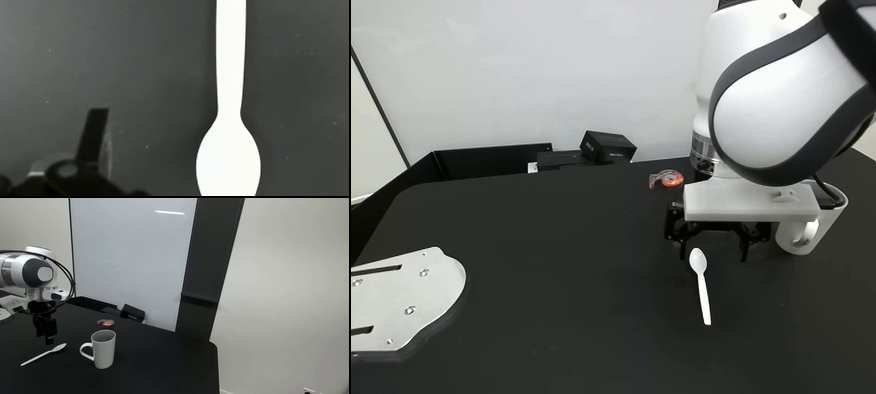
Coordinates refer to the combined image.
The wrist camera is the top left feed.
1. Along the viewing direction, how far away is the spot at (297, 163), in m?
0.242 m
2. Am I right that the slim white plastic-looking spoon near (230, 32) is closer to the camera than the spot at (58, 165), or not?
no
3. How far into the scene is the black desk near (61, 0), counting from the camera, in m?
0.222 m
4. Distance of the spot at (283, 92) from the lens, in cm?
23.2 cm
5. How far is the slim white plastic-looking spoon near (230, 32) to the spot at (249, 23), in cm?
1.1 cm
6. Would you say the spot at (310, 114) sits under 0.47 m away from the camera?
yes
